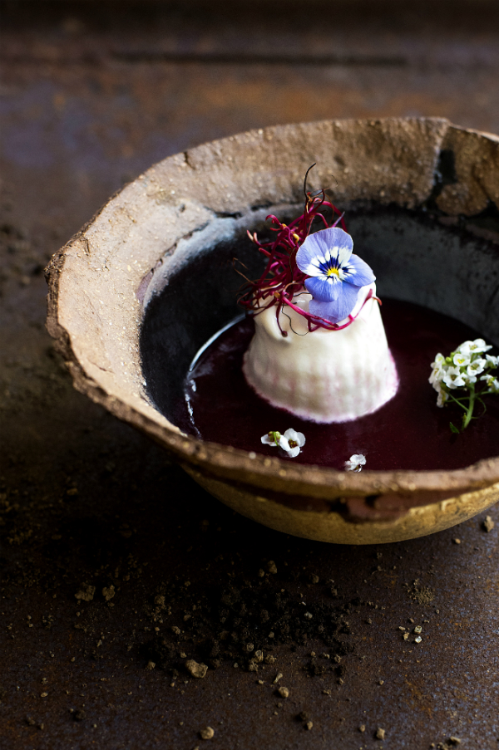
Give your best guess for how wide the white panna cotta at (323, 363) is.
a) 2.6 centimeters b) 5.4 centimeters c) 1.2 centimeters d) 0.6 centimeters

b

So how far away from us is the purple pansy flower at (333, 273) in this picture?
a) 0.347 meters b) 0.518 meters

a

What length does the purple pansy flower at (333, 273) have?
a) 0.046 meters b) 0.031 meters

b

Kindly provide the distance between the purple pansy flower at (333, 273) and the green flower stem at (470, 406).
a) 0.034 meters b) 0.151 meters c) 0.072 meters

c

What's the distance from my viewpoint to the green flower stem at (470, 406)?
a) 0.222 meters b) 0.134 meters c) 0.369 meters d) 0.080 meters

c

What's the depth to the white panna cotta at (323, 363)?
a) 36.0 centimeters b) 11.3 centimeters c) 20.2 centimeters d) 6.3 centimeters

a

